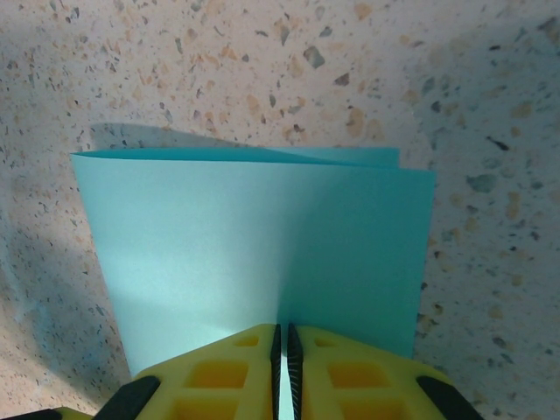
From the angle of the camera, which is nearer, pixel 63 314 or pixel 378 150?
pixel 378 150

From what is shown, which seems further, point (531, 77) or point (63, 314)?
point (63, 314)

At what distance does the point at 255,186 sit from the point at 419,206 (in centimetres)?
3.7

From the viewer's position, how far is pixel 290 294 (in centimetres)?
8.7

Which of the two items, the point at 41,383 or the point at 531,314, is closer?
the point at 531,314

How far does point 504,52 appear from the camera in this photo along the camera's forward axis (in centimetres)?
5.5

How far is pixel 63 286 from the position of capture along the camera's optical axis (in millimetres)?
143

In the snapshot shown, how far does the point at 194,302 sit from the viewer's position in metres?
0.104

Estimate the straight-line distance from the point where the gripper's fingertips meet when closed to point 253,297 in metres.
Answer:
0.015

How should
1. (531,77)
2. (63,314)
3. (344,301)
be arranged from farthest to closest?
(63,314), (344,301), (531,77)

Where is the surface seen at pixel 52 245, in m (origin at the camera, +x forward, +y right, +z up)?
(0.138, -0.093, -0.013)

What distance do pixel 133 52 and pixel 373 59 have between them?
0.064 metres

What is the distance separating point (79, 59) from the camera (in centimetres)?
10.0

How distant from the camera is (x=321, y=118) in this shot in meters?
0.072

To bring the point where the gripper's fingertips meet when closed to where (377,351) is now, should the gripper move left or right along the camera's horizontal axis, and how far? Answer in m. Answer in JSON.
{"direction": "right", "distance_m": 0.019}

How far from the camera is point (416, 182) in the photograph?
66 mm

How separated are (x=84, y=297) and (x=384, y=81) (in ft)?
0.448

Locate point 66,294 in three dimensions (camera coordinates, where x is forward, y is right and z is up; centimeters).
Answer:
(14.4, -9.1, -3.4)

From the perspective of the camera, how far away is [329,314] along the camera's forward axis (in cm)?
8.4

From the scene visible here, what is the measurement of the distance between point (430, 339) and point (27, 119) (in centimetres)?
14.5

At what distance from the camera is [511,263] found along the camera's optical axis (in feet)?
0.208

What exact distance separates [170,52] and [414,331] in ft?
0.289

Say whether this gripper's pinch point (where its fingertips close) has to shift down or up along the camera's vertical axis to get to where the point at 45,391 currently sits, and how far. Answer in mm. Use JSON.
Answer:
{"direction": "down", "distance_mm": 62}

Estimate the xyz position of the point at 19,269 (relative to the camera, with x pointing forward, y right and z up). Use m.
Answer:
(0.157, -0.121, -0.026)

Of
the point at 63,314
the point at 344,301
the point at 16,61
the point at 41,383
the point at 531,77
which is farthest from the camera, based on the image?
the point at 41,383

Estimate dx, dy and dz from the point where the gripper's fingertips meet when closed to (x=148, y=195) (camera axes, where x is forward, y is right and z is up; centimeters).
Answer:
(0.6, -4.0, 4.0)

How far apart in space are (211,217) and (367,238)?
1.62 inches
